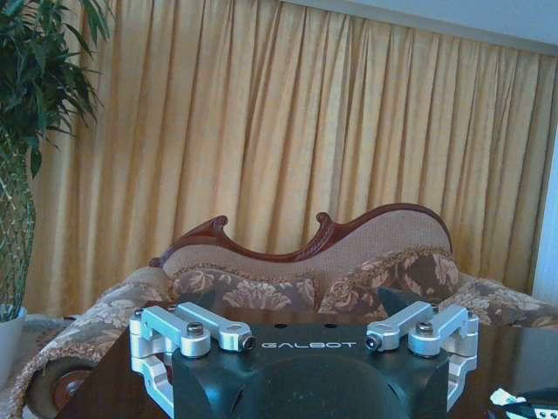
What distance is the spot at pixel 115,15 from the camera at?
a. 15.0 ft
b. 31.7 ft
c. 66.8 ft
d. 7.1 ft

d

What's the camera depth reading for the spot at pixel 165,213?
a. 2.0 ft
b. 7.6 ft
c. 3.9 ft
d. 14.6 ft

b

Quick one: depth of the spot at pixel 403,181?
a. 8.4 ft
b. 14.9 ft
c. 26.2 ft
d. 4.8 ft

a

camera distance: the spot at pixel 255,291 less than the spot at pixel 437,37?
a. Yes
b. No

a

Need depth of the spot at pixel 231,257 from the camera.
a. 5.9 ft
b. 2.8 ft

a

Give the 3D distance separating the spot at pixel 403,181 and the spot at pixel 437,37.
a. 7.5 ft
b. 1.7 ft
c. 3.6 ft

c

